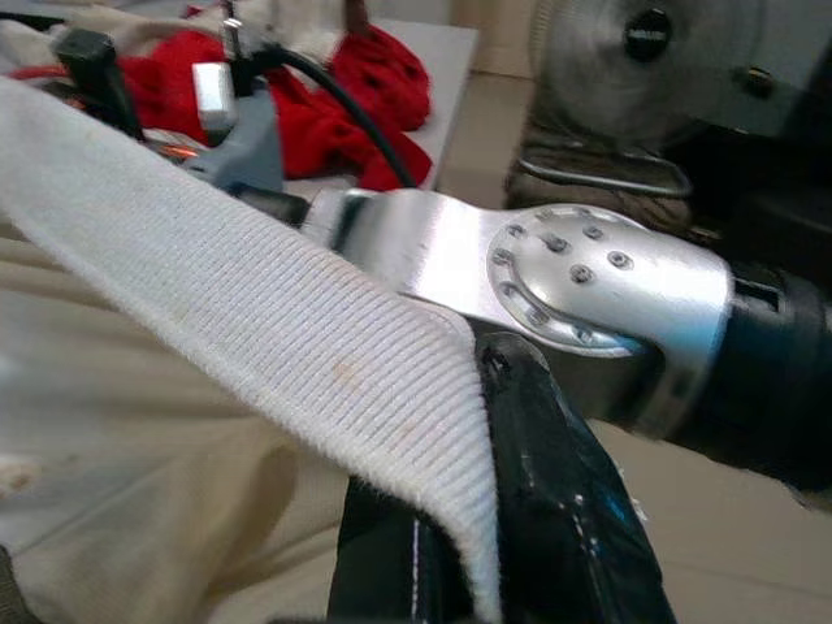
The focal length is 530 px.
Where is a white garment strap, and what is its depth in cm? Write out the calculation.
Position in the image: (345, 363)
Edge pixels: (220, 383), (331, 252)
Size in pixels = sqrt((331 - 220)^2 + (383 - 252)^2) = 172 px
True size: about 2.2 cm
Depth = focal length * true size / size in pixels = 530 * 2.2 / 172 = 6.8 cm
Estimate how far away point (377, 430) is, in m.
0.06
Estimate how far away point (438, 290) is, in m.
0.14
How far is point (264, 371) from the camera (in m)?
0.06
